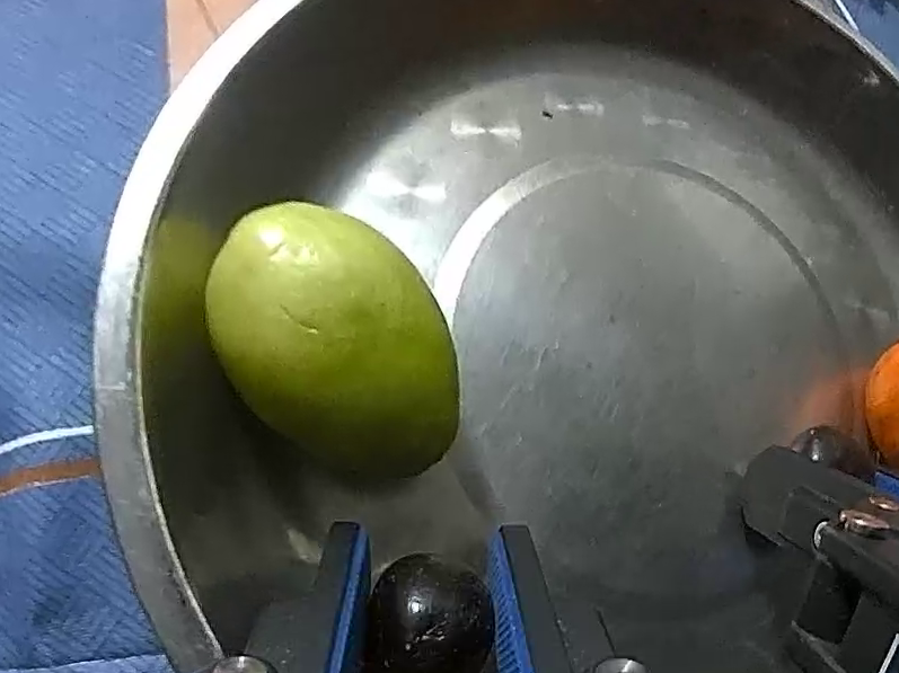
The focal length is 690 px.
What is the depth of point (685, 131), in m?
0.171
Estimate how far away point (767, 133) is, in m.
0.173
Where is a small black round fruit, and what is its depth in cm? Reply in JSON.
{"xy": [430, 622], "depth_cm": 10.2}
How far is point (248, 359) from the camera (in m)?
0.107
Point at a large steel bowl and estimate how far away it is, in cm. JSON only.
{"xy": [668, 200], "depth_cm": 16.3}
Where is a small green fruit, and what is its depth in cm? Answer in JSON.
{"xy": [329, 333], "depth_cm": 10.5}
